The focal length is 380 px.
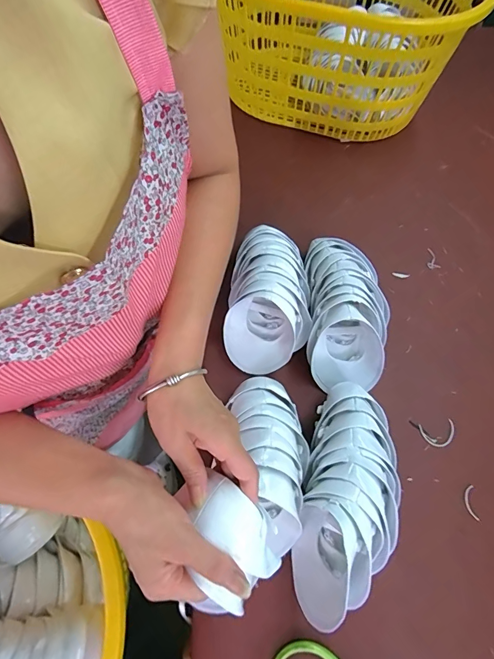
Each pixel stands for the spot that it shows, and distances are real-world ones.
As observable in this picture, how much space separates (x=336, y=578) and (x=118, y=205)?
1.636 ft

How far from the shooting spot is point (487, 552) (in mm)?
540

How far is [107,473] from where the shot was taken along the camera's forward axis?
1.077 feet

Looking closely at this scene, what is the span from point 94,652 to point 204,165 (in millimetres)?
597

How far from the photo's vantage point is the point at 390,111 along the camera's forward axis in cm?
84.6

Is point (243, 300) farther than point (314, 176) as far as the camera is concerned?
No

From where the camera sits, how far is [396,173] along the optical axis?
0.88 m

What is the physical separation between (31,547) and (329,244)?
0.68m

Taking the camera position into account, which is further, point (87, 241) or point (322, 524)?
point (322, 524)

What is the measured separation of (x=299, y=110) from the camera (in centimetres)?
89.1

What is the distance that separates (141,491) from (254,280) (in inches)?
14.98

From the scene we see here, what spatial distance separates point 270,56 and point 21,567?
105.0cm

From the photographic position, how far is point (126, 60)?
8.16 inches

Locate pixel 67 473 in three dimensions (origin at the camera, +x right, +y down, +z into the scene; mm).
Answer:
(-150, 120, 322)

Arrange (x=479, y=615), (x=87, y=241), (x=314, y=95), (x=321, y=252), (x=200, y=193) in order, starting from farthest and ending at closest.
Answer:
(x=314, y=95) → (x=321, y=252) → (x=479, y=615) → (x=200, y=193) → (x=87, y=241)

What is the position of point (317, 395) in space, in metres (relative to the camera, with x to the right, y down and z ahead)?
(0.120, 0.111, 0.645)

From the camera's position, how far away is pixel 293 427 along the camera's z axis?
546 millimetres

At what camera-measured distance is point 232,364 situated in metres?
0.65

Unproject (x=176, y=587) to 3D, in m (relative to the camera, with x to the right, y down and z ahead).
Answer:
(-0.058, 0.213, 0.322)

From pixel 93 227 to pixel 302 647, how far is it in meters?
0.56

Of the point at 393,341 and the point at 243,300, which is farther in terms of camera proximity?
the point at 393,341

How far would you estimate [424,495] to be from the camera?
1.901ft

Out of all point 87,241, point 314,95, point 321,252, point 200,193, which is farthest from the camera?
point 314,95
